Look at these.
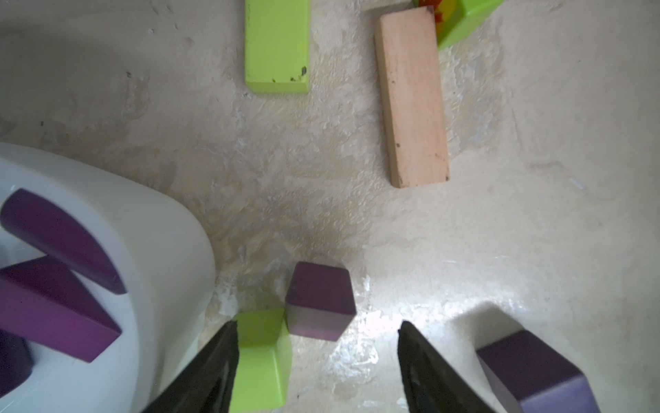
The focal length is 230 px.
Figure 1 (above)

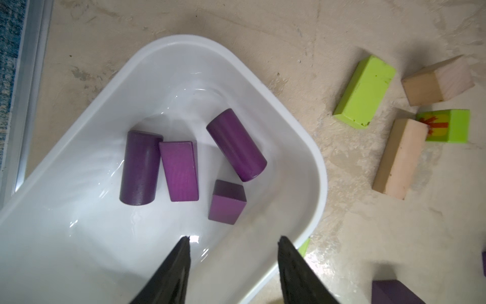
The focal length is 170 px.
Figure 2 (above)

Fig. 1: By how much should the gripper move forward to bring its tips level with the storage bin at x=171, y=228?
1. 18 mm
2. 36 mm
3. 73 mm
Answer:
1
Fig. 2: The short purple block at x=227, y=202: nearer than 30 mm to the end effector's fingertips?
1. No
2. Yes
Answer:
1
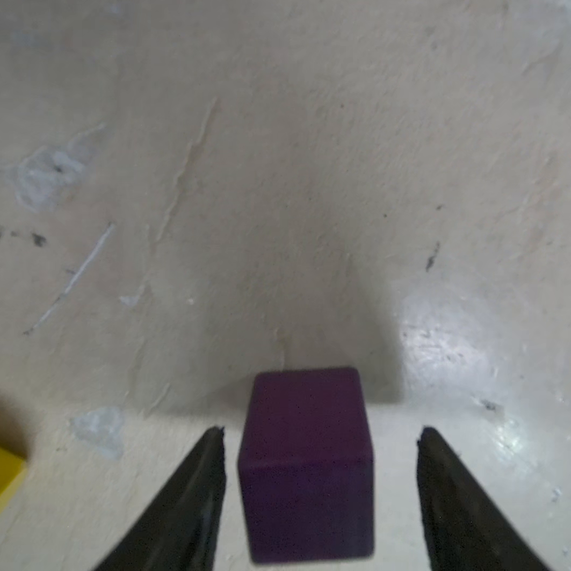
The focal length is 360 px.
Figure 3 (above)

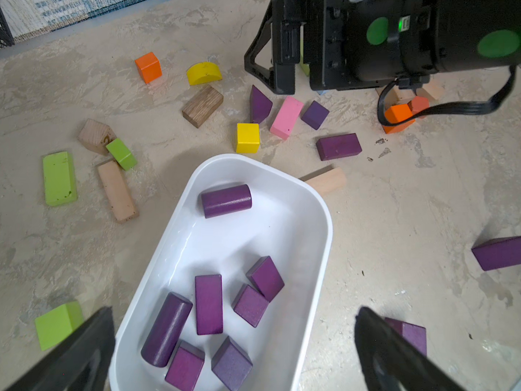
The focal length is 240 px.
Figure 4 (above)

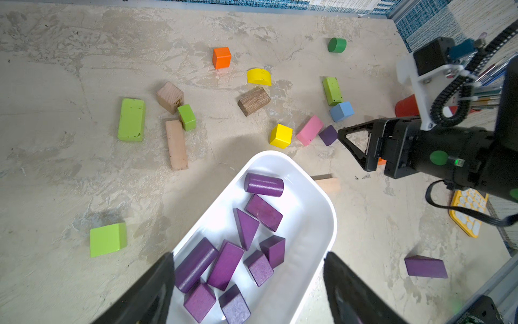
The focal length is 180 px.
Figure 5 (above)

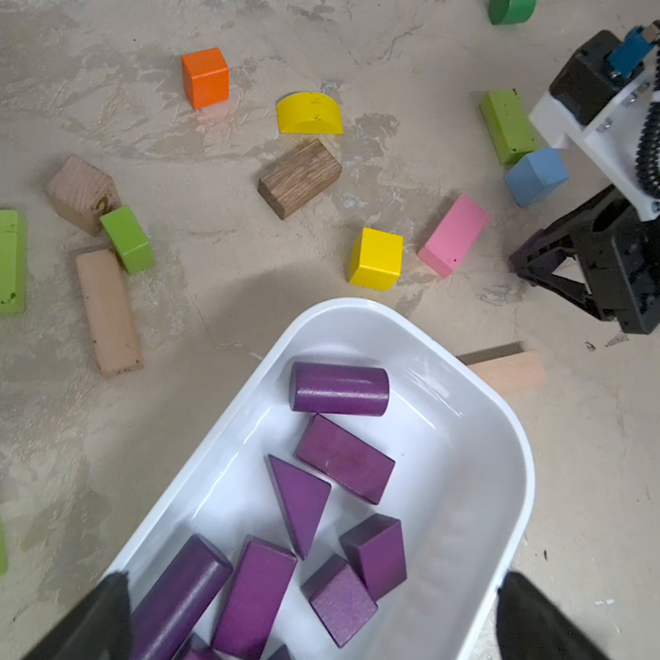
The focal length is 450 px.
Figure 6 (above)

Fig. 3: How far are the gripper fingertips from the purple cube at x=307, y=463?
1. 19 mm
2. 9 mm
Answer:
1
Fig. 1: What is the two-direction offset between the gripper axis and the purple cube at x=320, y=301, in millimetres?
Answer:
right by 0 mm, up by 7 mm
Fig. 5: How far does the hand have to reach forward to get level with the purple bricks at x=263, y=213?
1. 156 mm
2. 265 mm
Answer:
1
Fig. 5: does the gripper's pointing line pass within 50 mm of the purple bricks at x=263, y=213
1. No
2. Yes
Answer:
1
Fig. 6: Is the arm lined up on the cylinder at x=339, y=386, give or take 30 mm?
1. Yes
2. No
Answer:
2
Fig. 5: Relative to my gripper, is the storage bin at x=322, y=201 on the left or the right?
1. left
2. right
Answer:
2
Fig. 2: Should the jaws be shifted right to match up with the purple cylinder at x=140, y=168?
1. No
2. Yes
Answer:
1
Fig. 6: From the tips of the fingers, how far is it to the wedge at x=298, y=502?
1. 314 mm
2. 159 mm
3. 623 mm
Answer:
2
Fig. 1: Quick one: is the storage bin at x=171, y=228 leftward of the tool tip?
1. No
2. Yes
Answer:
2
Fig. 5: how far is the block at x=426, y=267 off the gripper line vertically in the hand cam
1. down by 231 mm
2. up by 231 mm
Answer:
1
